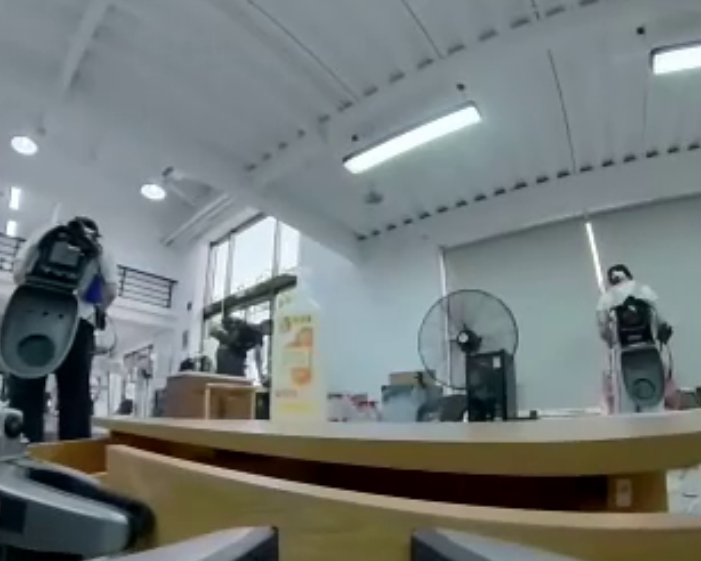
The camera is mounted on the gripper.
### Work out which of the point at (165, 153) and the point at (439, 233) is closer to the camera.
The point at (165, 153)

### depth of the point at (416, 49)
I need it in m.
Around 2.34 m

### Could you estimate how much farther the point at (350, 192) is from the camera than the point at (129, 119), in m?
Around 1.38 m

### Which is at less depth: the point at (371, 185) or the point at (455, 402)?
The point at (455, 402)

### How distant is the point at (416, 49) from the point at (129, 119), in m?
Around 2.33 m

